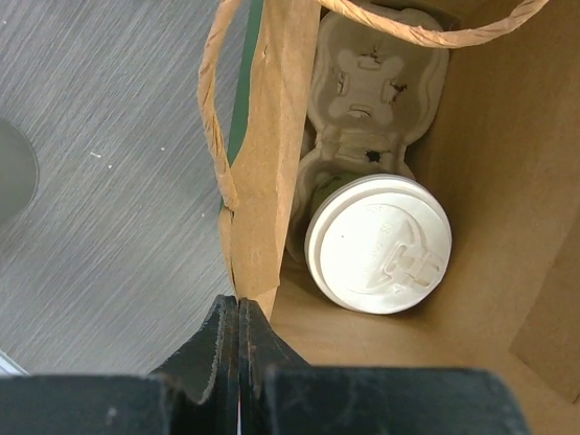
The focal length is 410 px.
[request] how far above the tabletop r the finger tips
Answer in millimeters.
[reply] 251 mm.
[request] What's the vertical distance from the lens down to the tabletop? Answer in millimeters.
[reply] 392 mm.
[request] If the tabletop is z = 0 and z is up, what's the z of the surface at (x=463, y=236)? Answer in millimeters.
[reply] 132 mm.
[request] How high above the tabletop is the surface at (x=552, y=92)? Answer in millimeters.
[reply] 182 mm.
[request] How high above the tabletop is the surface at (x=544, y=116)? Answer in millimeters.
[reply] 180 mm.
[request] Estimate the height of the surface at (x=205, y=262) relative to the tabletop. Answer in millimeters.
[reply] 0 mm.
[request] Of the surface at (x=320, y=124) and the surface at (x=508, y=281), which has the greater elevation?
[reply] The surface at (x=508, y=281).
